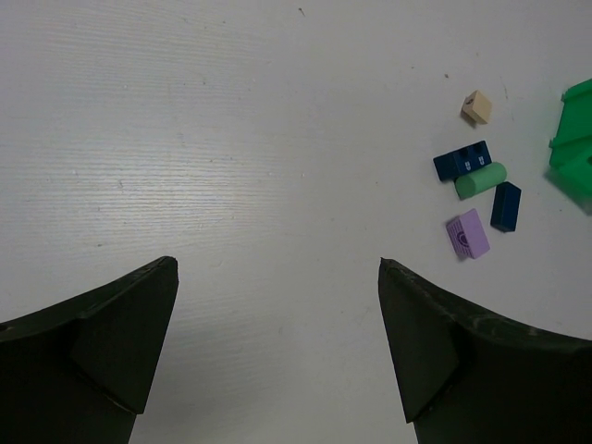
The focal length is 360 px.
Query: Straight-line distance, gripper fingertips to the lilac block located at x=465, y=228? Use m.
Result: approximately 0.336 meters
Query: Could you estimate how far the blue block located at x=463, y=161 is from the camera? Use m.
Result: approximately 0.414 meters
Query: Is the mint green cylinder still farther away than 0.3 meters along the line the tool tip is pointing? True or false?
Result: false
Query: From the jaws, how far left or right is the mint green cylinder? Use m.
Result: right 0.218 meters
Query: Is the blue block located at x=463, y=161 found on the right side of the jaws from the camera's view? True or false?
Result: true
